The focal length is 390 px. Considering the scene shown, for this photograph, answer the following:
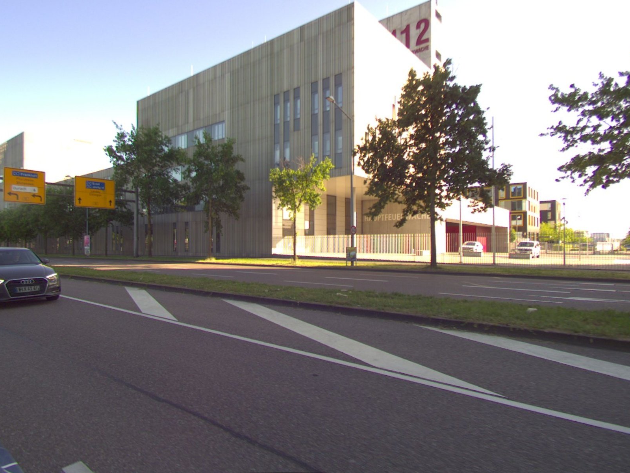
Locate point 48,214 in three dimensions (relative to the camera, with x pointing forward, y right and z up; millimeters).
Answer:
(51297, -36419, 2963)

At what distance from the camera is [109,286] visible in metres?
12.9

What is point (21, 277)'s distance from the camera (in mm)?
9807

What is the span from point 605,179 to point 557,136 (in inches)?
157

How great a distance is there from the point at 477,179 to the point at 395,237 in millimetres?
29131

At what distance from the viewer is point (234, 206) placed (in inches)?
1456

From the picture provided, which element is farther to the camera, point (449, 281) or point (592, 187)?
point (592, 187)

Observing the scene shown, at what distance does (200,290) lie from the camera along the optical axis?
10427 mm

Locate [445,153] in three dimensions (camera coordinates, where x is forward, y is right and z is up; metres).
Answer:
(22.38, 7.19, 4.51)

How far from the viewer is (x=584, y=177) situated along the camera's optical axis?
1816cm

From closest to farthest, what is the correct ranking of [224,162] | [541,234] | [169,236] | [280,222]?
[541,234] → [224,162] → [280,222] → [169,236]

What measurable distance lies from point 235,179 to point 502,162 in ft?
66.2

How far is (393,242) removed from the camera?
2010 inches

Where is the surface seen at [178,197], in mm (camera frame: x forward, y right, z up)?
(36950, -13095, 3652)

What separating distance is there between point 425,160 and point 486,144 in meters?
4.61

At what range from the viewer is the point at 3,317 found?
759 cm

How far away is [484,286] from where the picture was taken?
13.6 meters

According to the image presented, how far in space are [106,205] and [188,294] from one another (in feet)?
113

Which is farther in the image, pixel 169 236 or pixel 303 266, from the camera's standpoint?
pixel 169 236

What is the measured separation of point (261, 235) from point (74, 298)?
1182 inches

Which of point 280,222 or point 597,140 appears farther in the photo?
point 280,222

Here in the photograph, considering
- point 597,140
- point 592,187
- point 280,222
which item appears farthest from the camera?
point 280,222

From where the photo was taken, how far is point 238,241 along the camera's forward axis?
41914 mm
